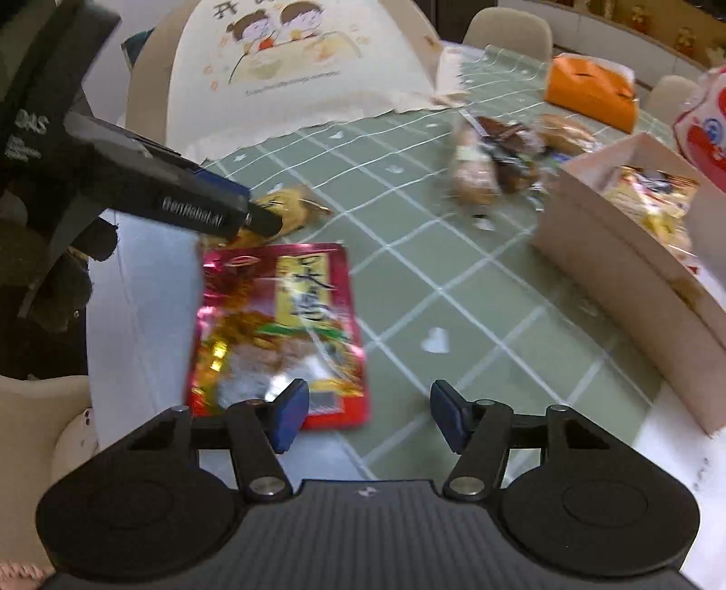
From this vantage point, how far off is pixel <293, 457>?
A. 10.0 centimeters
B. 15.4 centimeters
B. 15.4 centimeters
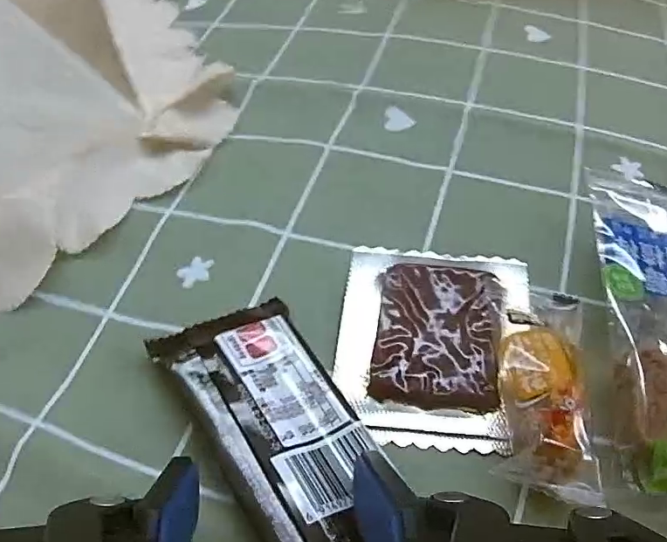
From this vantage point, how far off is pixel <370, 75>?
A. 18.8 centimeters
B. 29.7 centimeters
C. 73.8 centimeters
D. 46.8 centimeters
B. 29.7 centimeters
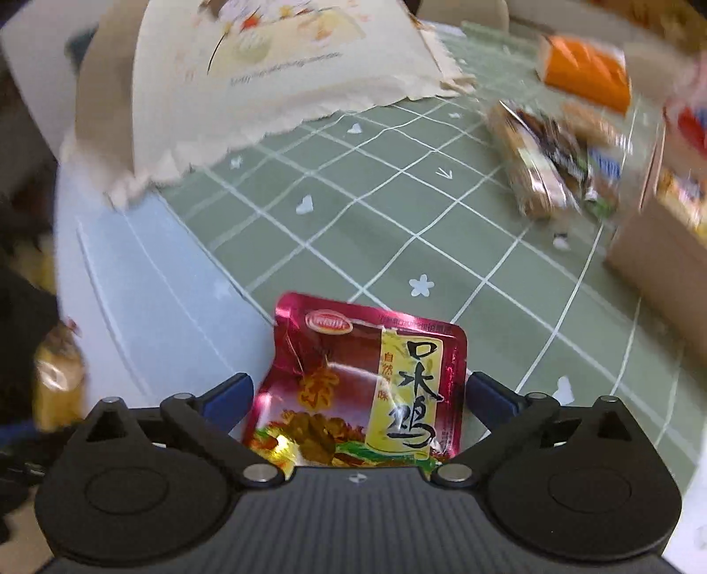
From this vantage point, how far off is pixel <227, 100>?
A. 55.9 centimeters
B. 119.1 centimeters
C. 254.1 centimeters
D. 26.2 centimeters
D. 26.2 centimeters
